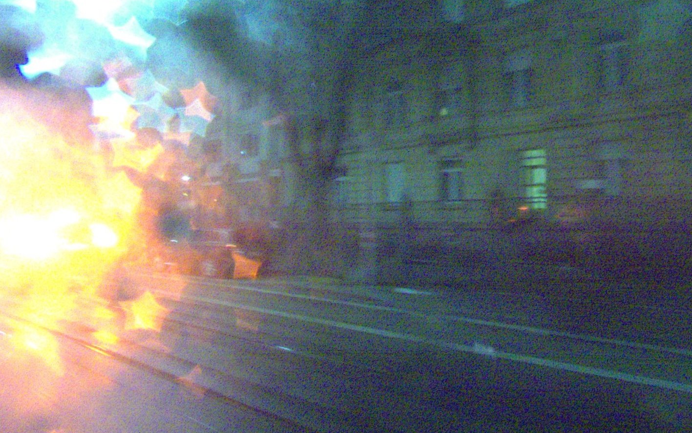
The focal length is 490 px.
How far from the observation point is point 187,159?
1340 inches

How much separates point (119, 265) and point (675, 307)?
1097cm

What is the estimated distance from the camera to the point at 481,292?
33.5 feet

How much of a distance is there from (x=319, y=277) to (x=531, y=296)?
4.79 metres

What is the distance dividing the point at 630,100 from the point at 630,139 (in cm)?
125

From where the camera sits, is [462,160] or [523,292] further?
[462,160]

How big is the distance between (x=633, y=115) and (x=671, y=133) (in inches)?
49.7

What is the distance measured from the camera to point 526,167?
20717 millimetres

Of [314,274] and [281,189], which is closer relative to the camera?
[314,274]

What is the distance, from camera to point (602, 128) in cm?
1688

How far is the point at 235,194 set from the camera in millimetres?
30787

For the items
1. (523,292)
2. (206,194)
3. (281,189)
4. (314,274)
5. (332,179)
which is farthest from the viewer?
(206,194)

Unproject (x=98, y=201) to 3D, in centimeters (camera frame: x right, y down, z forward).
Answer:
(-2433, -147, 4773)

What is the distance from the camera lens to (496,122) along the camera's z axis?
19555 mm

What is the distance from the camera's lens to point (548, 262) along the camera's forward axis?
12.6m

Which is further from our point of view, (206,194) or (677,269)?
(206,194)

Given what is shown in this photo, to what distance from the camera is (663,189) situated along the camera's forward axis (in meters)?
15.7

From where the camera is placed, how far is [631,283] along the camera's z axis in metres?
10.6

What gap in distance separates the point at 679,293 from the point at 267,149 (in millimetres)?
23032

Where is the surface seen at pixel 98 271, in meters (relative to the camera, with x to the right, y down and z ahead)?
(-5.34, 1.15, 10.50)

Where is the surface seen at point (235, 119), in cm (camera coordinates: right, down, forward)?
(-702, -599, 3078)

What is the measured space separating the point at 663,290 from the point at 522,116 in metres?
10.6

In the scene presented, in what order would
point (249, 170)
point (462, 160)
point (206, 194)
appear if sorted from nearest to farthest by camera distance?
point (462, 160), point (249, 170), point (206, 194)
